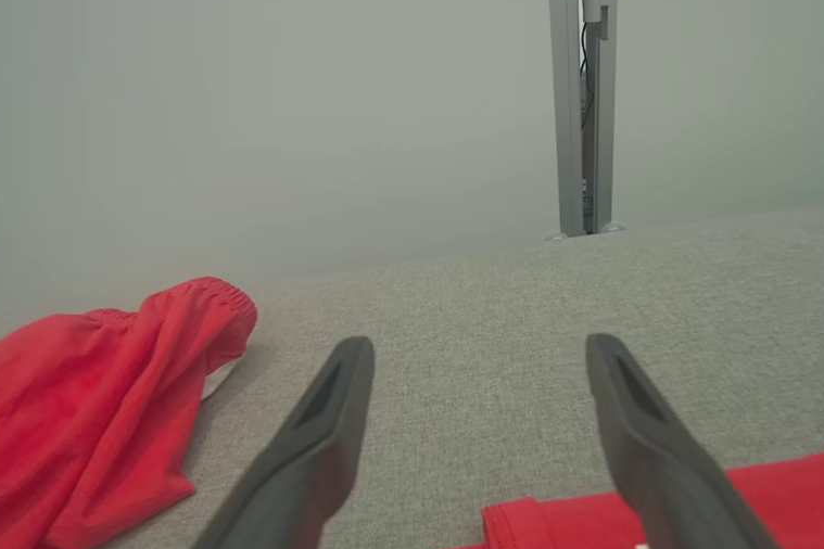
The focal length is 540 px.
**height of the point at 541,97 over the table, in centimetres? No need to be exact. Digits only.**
6

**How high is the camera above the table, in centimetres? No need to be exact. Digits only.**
16

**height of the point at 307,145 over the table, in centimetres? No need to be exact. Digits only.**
4

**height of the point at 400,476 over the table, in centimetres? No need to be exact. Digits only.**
0

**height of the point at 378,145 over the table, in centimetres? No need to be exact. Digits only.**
3

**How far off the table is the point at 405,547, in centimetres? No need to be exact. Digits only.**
0

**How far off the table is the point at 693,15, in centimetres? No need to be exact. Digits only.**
12

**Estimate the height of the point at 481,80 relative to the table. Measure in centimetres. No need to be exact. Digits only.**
8

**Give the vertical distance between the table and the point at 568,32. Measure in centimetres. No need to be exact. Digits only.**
12

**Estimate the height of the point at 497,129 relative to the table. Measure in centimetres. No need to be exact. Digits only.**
3

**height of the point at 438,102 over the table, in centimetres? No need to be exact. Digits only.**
7

